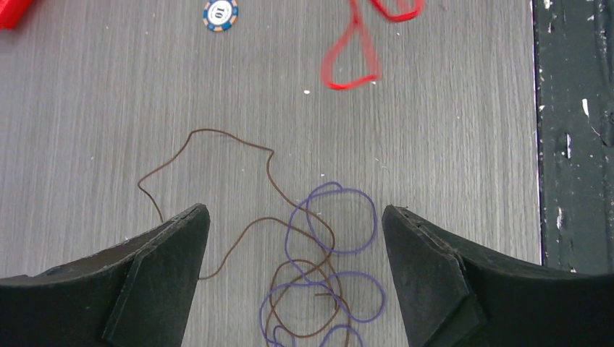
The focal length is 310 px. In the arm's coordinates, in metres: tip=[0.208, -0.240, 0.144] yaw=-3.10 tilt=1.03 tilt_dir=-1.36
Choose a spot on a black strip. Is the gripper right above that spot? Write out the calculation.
Black strip: pixel (572, 23)
Going straight down, the gripper lands at: (343, 215)
Gap right in the image ≈ 0.186 m
Gap up in the image ≈ 0.152 m
Image right, in the arm's axes = (cos(yaw), sin(yaw)) = (cos(-3.10), sin(-3.10)) = (-0.999, -0.042)
Image up, in the arm's axes = (-sin(yaw), cos(yaw)) = (0.042, -0.999)
Move = gap right × image right + gap up × image up = 0.186 × (-0.999, -0.042) + 0.152 × (0.042, -0.999) = (-0.179, -0.160) m
New position = tip + move = (0.208, -0.240) + (-0.179, -0.160) = (0.029, -0.400) m
Distance to move = √((-0.179)² + (-0.160)²) = 0.240 m
Lined up (within 0.02 m)? 0.240 ≥ 0.02, so no
